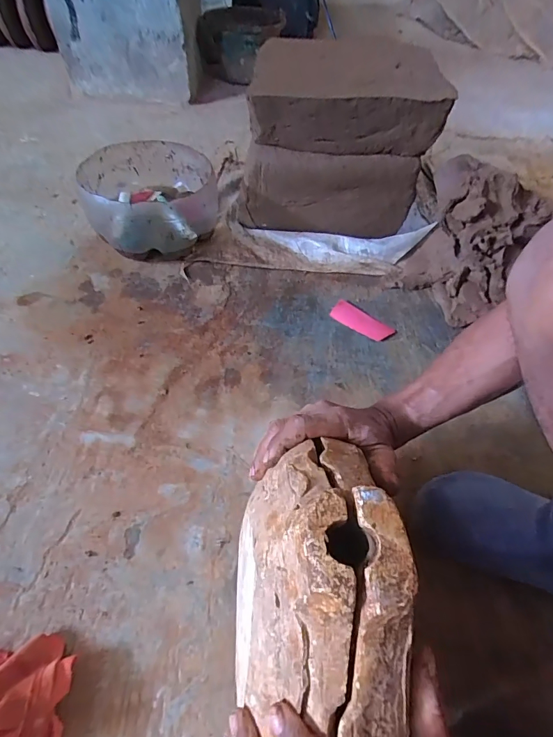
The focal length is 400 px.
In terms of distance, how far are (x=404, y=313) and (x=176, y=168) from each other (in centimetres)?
54.8

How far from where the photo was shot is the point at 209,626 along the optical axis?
41.3 cm

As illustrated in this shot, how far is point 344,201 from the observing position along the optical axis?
0.748 meters

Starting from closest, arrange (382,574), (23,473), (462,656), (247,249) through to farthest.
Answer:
1. (382,574)
2. (462,656)
3. (23,473)
4. (247,249)

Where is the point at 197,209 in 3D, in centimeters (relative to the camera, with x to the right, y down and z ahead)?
(-13.6, -27.4, 68.1)

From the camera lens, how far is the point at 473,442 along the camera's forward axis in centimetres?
55.3

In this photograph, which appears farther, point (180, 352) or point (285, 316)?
point (285, 316)

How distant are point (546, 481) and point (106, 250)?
0.809m

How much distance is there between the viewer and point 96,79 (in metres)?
1.152

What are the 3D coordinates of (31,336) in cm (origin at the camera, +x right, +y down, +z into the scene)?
(-38.6, -5.1, 62.4)

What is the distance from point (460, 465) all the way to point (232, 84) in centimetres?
135.5

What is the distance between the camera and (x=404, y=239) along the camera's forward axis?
785 mm

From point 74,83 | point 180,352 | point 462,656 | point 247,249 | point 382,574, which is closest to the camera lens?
point 382,574

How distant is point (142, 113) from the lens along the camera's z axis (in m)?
1.157

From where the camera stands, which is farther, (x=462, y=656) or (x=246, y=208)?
(x=246, y=208)

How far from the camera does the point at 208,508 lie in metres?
0.484

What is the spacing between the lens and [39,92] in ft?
4.054

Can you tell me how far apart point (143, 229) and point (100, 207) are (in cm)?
7.4

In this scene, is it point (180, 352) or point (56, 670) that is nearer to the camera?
point (56, 670)

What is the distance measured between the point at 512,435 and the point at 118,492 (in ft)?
1.763

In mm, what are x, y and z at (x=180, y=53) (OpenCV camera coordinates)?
(-273, -893, 1122)

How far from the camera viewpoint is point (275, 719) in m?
0.227

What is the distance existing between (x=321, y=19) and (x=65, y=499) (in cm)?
149.3
